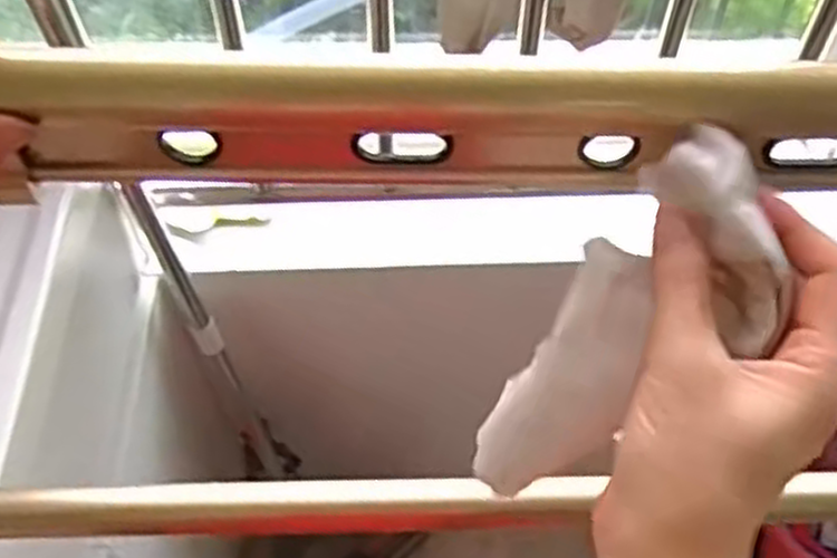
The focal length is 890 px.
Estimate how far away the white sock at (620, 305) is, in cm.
29.9
